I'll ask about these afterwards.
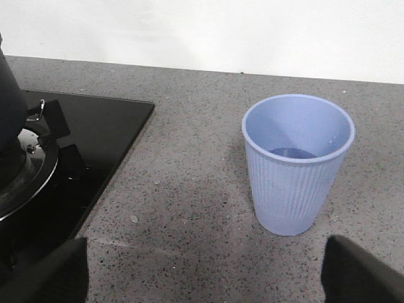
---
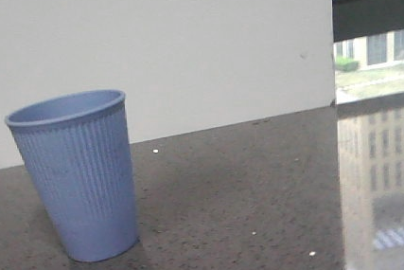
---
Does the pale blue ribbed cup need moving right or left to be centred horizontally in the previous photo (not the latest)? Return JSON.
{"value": "left"}
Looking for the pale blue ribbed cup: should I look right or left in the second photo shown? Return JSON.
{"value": "left"}
